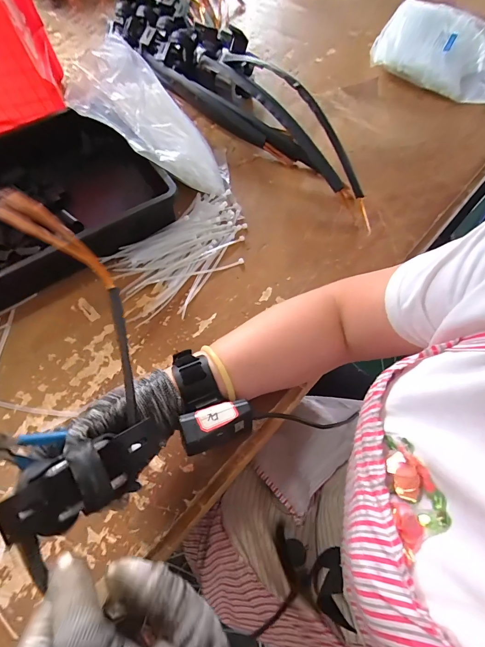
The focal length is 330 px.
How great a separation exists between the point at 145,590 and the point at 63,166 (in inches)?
23.57

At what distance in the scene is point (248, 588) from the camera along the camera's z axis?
424 millimetres

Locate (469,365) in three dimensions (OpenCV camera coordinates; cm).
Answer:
(14.9, 2.8, 20.9)

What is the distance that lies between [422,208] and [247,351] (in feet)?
1.22

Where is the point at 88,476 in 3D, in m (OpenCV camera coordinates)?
(-0.103, 0.103, 0.216)

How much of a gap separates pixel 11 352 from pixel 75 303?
0.10 m

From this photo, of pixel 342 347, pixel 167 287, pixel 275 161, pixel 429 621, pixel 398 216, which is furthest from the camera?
pixel 275 161

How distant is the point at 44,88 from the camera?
523 mm

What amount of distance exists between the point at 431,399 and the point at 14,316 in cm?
48.4

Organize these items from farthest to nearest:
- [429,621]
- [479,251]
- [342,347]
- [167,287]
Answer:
[167,287], [342,347], [479,251], [429,621]

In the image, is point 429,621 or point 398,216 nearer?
point 429,621

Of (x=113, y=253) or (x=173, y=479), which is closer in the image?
(x=173, y=479)

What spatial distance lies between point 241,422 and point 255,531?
8.57 inches

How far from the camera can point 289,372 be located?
349 millimetres

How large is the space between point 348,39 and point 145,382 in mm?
757

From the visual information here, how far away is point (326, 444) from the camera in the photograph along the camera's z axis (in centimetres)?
45.4

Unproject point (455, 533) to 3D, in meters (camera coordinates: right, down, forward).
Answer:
(0.120, 0.118, 0.176)

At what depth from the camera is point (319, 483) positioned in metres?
0.44

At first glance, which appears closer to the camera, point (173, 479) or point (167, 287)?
point (173, 479)

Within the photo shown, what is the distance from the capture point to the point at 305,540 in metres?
0.44

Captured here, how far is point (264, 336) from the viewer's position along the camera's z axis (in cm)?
33.9

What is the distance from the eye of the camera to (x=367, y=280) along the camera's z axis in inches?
13.53

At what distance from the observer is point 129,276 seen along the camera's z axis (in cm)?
45.9
